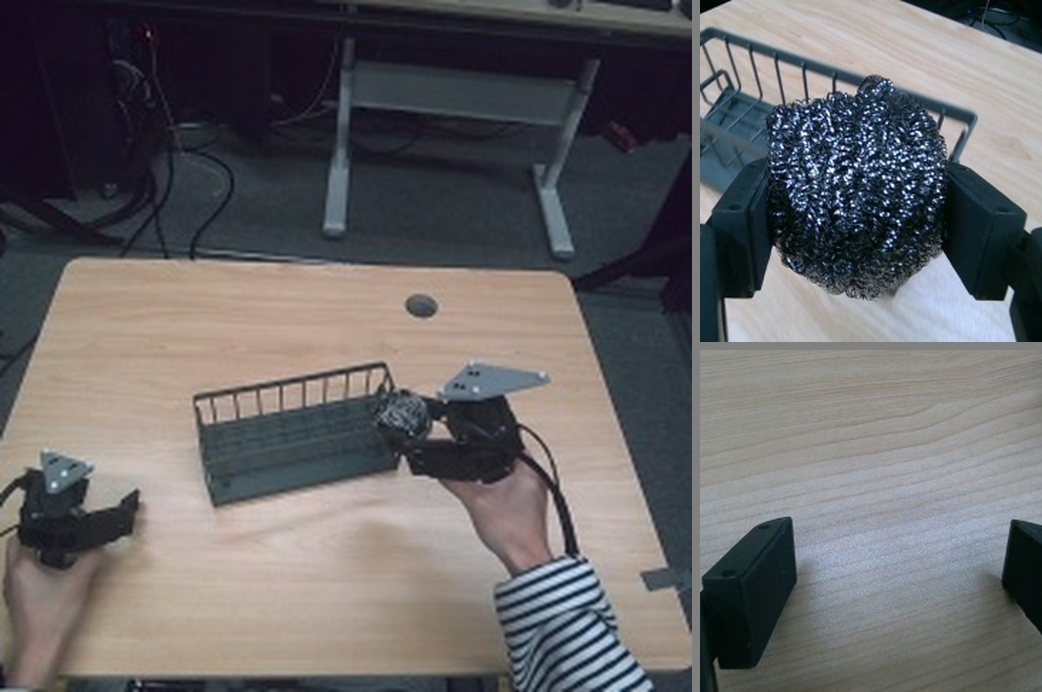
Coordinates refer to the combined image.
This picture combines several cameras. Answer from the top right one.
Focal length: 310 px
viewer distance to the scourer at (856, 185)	3.1 in
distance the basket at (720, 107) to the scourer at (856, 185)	9.7 in
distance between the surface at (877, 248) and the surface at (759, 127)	9.0 in
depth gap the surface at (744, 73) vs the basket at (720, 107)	4.0 in
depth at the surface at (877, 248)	3.2 in
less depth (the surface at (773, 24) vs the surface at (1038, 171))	the surface at (1038, 171)
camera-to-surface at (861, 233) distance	3.1 in
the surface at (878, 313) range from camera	8.7 in
